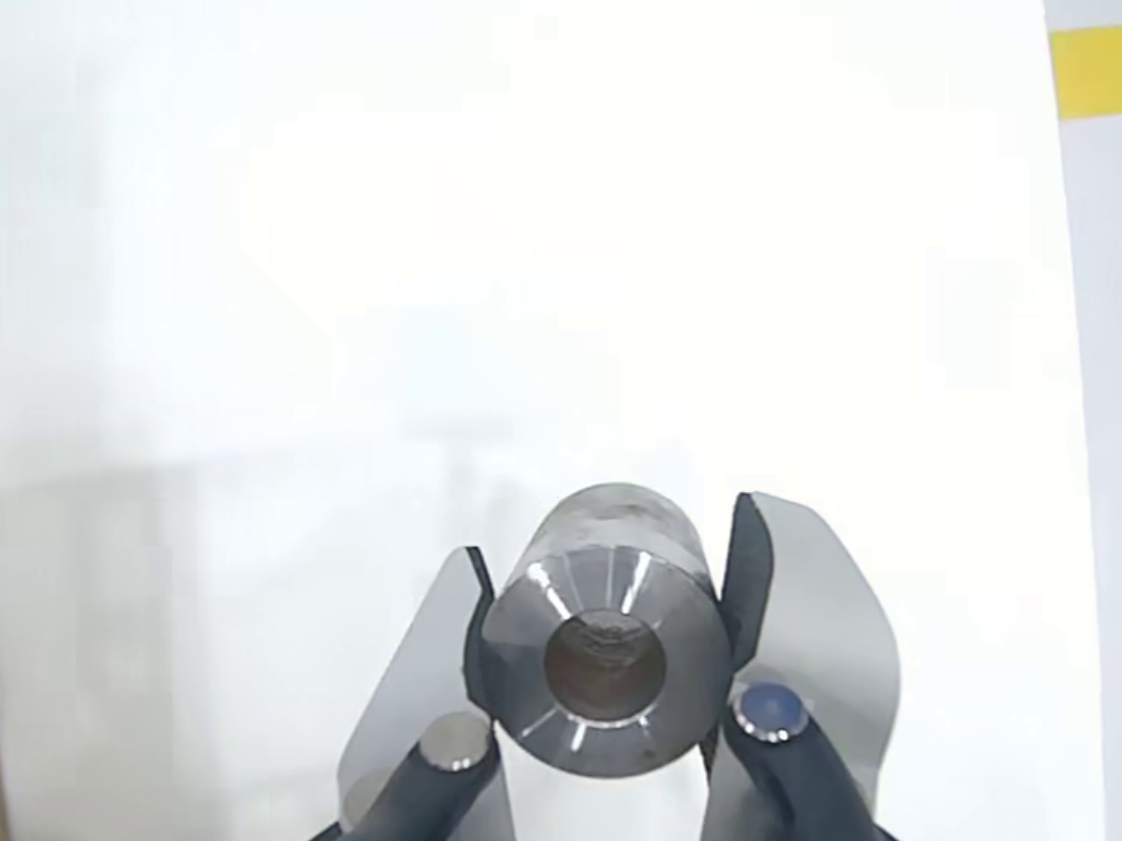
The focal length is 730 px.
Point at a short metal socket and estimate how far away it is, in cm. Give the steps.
Position in the image: (604, 651)
Edge pixels: (484, 667), (716, 603)
Apparent span = √((716 − 484)² + (667 − 603)²) = 241 px
Physical span ≈ 3.4 cm
Distance = focal length × physical span / apparent span = 730 × 3.4 / 241 = 10.3 cm
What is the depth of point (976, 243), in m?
0.205
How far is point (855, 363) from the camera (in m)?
0.209
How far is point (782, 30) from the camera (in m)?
0.202
